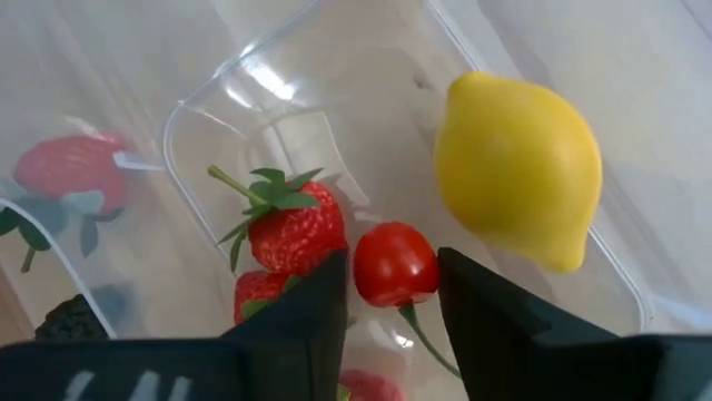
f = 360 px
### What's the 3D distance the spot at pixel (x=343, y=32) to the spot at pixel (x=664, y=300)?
15.1cm.

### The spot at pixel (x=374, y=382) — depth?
13.4cm.

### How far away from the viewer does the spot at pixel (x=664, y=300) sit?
12.6cm.

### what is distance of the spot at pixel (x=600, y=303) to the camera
12.9cm.

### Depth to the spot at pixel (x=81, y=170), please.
12.2cm.

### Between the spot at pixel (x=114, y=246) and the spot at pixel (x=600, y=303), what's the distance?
18.9cm.

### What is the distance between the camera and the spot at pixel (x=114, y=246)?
14.6cm.

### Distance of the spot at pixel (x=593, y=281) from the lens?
12.9cm.

